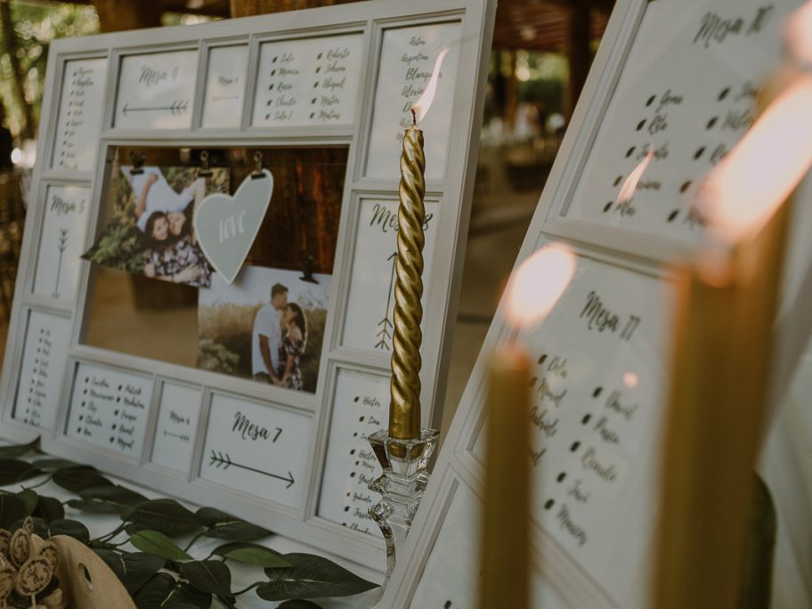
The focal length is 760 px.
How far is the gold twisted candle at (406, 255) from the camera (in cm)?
70.0
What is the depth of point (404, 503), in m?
0.76
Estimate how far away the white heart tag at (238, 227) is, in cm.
110.6
